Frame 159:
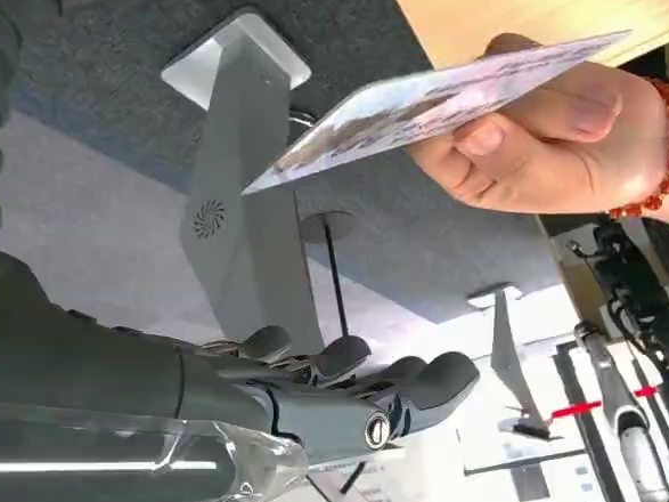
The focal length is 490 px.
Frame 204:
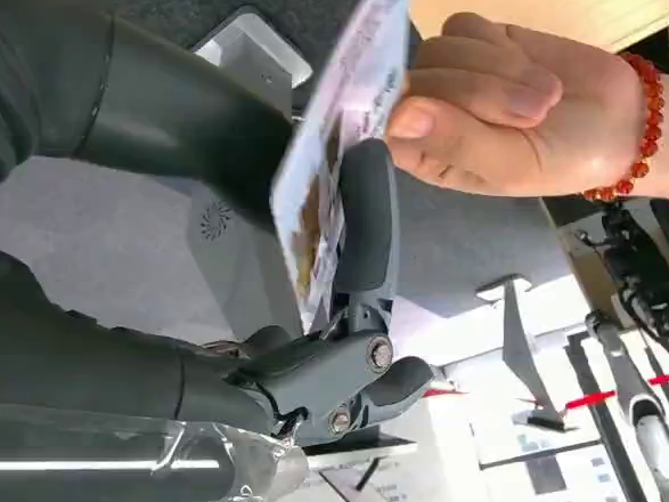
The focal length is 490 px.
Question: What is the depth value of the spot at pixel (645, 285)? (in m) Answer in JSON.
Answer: {"answer_m": 1.6}

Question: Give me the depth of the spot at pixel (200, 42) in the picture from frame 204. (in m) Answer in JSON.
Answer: {"answer_m": 1.2}

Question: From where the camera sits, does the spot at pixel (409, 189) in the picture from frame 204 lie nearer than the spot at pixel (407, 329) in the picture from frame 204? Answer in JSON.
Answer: {"answer": true}

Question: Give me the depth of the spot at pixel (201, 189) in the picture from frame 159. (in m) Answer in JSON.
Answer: {"answer_m": 1.1}

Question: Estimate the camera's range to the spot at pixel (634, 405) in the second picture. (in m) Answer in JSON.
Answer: {"answer_m": 1.5}

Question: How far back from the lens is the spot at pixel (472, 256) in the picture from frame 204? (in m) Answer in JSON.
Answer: {"answer_m": 2.9}

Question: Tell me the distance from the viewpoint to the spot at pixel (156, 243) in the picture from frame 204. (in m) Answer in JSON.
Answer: {"answer_m": 2.0}

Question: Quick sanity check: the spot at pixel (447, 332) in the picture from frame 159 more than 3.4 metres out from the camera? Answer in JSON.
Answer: {"answer": true}

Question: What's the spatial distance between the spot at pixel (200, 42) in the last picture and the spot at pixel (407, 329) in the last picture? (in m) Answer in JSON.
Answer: {"answer_m": 3.2}

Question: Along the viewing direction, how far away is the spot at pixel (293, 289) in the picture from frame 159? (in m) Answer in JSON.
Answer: {"answer_m": 1.1}

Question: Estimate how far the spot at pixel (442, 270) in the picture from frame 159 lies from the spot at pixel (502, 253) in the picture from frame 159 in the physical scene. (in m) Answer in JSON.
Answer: {"answer_m": 0.4}

